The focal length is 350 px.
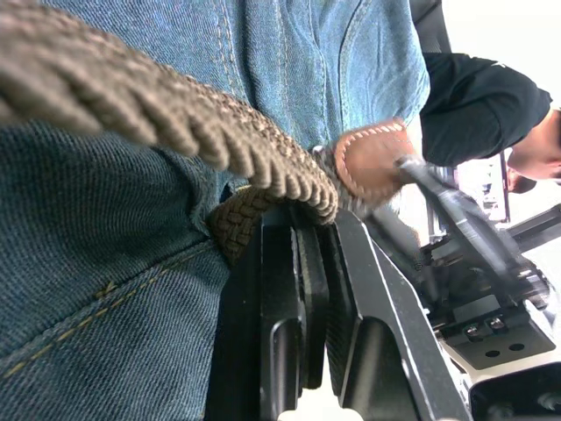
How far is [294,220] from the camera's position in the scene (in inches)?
3.11

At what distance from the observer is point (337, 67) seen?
24.5cm

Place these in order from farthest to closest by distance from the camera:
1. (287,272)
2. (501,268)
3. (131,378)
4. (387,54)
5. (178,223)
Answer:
1. (387,54)
2. (501,268)
3. (178,223)
4. (131,378)
5. (287,272)

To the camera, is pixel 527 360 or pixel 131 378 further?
pixel 527 360

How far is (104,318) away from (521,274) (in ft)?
0.479

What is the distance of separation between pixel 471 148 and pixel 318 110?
814mm

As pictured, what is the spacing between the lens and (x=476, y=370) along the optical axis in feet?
0.464

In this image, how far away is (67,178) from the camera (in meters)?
0.077

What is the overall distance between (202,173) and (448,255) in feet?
0.373

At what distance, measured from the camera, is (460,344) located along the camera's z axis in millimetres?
139

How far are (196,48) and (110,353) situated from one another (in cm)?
10.0

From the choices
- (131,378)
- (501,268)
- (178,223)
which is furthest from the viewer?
(501,268)

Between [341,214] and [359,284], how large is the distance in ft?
0.072

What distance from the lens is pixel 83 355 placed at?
81mm

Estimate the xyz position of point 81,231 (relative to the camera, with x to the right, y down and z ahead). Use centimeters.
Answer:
(-4.7, 0.5, 8.2)

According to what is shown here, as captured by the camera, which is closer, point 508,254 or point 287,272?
point 287,272

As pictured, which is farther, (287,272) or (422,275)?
(422,275)

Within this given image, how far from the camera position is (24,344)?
0.072 meters

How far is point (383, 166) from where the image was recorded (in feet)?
0.426

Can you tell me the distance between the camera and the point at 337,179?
0.398ft

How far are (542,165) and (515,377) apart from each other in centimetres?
98.5

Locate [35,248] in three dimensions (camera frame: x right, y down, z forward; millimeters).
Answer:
(-52, 8, 73)

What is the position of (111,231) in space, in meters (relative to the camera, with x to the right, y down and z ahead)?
(-0.043, 0.006, 0.089)
